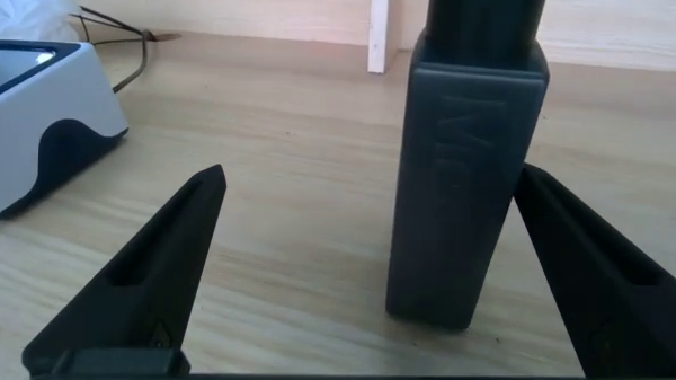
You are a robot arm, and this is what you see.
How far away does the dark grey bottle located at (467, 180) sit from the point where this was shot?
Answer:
around 104mm
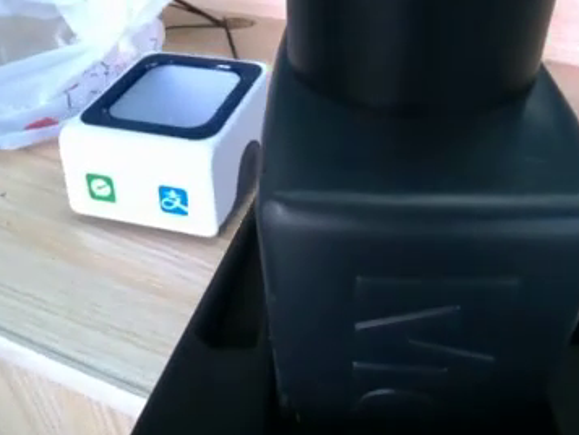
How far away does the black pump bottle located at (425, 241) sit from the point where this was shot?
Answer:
around 54mm
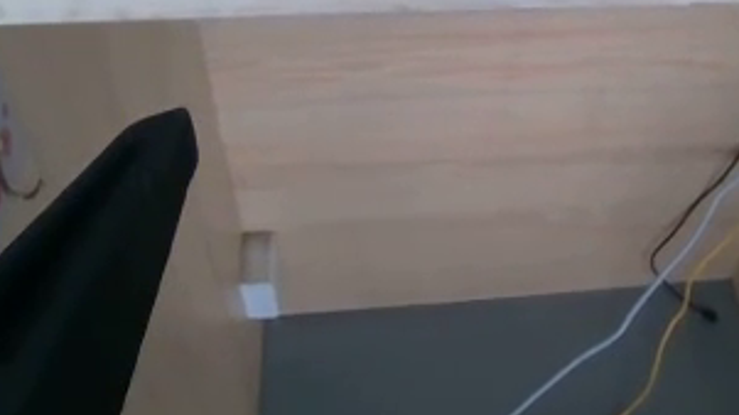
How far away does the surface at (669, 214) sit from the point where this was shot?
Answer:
around 1099mm
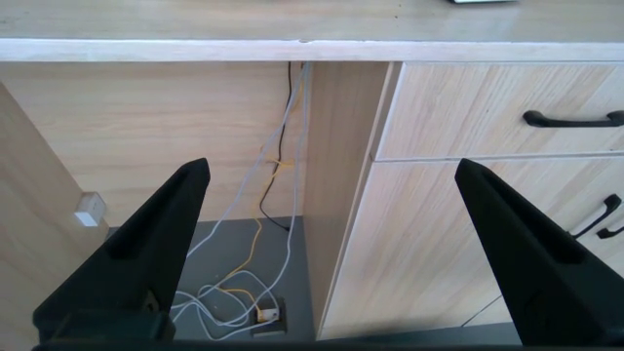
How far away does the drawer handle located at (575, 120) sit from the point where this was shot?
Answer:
around 363mm
